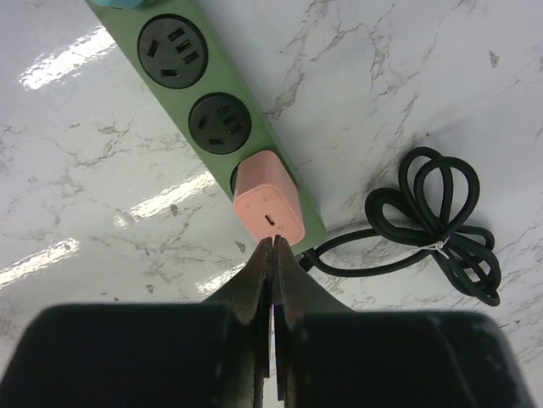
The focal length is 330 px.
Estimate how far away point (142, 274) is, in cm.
28.4
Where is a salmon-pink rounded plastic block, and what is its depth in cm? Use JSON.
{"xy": [266, 201], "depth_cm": 17.1}
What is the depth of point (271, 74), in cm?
21.4
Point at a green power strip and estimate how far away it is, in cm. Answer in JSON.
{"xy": [125, 25], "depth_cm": 16.8}
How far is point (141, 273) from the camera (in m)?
0.283
